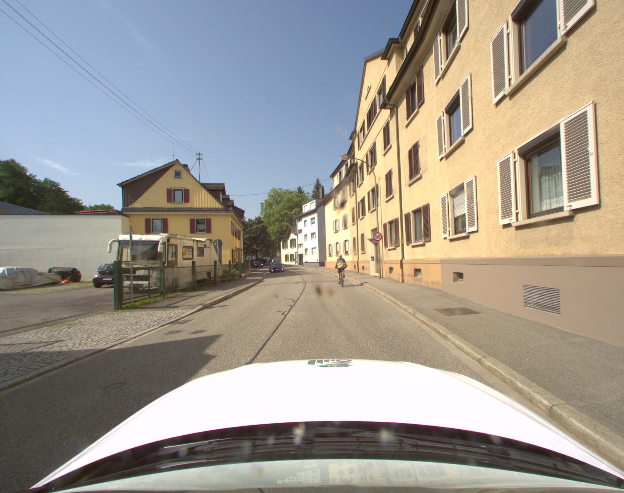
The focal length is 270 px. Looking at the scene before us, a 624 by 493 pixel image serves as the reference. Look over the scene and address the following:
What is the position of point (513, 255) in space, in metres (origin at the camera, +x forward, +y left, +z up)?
(5.80, -4.51, -0.20)

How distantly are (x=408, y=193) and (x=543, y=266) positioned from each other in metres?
8.71

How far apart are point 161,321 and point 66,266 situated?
1999 cm

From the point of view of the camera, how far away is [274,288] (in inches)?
614

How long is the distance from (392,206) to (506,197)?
9.37m

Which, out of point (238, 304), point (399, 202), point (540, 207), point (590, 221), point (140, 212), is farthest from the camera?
point (140, 212)

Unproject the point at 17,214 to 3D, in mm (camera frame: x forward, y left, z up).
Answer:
(25488, 25856, 2710)

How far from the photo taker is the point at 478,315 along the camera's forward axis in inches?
232

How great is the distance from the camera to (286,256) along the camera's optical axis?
63466mm

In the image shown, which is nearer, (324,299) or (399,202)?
(324,299)

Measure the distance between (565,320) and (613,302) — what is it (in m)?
0.92

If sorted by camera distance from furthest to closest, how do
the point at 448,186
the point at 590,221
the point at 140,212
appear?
the point at 140,212 → the point at 448,186 → the point at 590,221

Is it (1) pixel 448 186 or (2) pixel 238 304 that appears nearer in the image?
(1) pixel 448 186

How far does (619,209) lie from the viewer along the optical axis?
3520mm

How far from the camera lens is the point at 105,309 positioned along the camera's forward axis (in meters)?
9.59

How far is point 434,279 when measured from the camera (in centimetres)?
1026

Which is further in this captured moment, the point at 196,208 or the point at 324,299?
the point at 196,208

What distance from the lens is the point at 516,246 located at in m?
5.69

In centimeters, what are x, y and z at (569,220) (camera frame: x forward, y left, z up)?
(433, -434, 42)

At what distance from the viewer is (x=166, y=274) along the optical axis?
12.4 meters

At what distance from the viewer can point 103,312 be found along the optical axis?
30.1ft

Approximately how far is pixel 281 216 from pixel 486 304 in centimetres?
7487

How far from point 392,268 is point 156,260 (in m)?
14.0
